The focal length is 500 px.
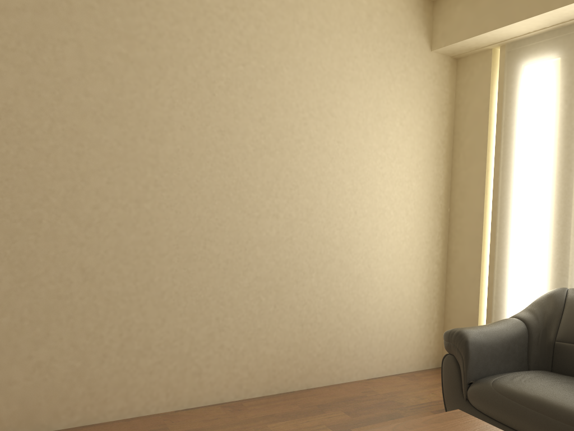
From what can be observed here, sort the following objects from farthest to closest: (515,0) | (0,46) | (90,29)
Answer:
(515,0), (90,29), (0,46)

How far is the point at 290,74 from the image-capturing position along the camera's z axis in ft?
11.1

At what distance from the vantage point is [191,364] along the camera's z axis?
312 cm

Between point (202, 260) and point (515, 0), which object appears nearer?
point (202, 260)

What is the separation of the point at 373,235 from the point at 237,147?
4.20 ft

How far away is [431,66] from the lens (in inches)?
159

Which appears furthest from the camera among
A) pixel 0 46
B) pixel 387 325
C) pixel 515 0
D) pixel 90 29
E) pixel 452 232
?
pixel 452 232

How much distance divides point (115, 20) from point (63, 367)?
77.6 inches

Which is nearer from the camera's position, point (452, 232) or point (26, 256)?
point (26, 256)

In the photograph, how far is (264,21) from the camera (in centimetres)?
328

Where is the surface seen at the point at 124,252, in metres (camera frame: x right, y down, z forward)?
(-0.95, 0.21, 2.90)

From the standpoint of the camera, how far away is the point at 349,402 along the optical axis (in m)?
3.35

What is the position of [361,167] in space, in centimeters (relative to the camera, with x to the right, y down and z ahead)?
(56, -36, 372)

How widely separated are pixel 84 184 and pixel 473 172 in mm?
2899

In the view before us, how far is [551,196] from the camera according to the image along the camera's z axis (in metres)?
3.39

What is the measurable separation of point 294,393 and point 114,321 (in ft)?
4.43

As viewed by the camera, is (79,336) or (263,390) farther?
(263,390)

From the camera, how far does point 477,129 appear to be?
13.0ft

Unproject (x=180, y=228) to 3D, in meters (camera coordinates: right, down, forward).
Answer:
(-0.66, 0.08, 3.05)

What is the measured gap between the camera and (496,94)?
391cm

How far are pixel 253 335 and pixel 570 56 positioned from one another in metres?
2.81

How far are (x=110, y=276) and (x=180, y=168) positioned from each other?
76 centimetres

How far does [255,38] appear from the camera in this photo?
3.26 metres
